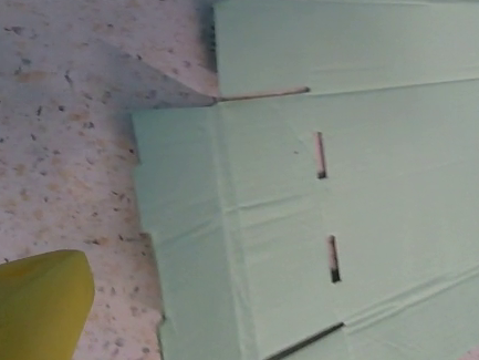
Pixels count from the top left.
lateral gap to the paper box near (386, 163) = right 3.9 cm
